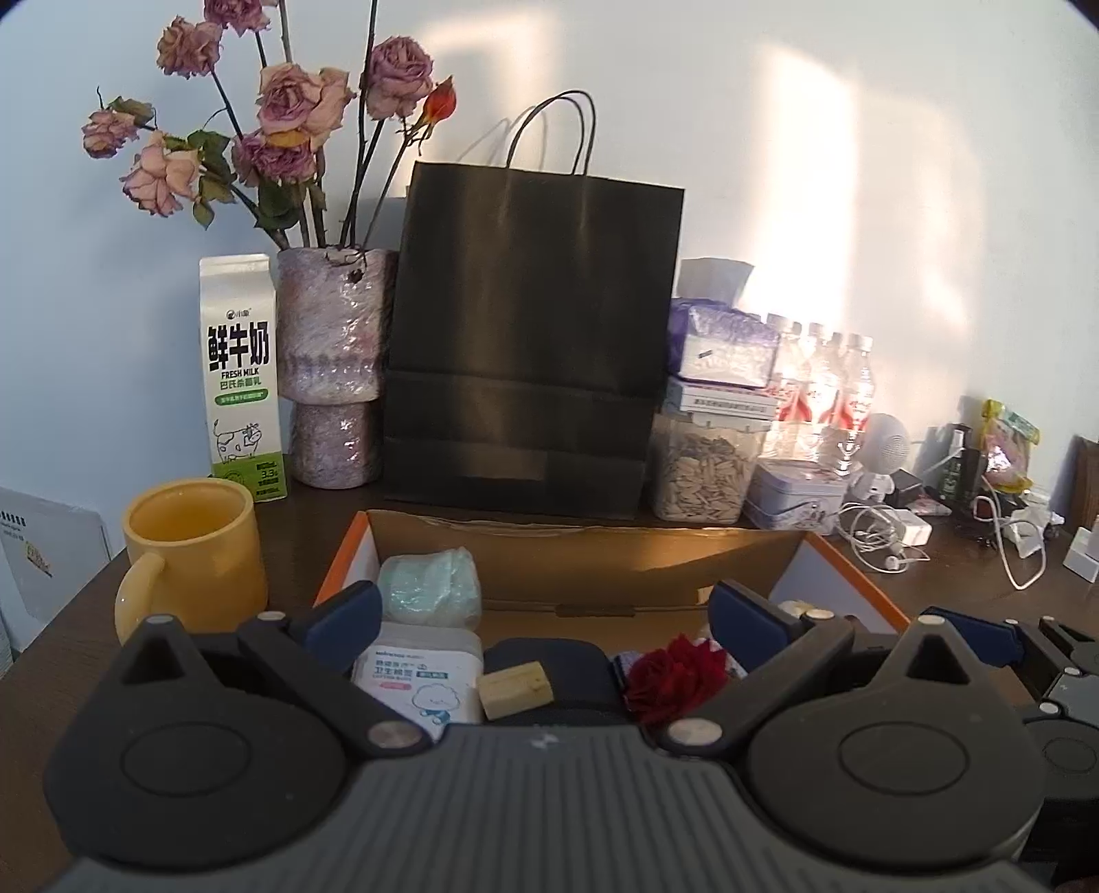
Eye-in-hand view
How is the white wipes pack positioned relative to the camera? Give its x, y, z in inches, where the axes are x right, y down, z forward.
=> -2.3, 3.9, 8.8
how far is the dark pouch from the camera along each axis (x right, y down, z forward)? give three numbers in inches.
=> 0.1, 4.0, 9.7
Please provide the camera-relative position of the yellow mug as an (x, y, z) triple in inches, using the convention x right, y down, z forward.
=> -7.8, 2.0, 9.3
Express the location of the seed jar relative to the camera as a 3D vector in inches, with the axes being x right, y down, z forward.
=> 6.2, 0.6, 19.5
